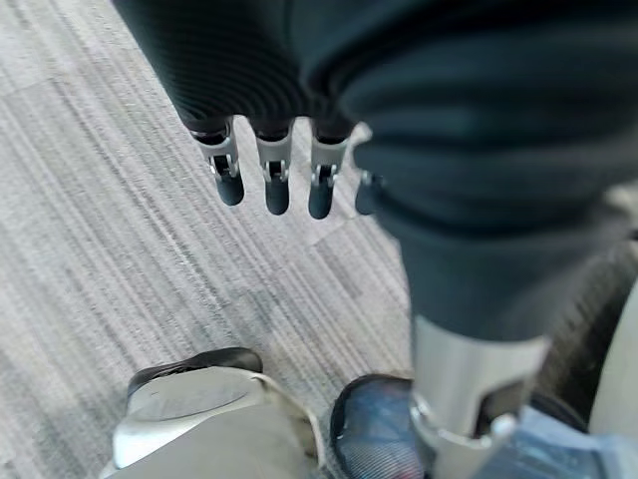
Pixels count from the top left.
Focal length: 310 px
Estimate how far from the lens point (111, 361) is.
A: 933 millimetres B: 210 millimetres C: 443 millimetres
C
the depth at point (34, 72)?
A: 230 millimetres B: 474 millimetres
B
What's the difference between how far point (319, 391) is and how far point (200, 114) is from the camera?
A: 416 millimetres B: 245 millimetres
A
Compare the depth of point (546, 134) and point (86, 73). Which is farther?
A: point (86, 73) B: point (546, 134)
A
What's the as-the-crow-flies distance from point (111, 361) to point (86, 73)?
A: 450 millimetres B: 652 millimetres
A
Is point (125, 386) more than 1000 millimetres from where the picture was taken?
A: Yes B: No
B
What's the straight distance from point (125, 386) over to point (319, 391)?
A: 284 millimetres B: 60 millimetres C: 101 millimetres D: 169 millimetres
A
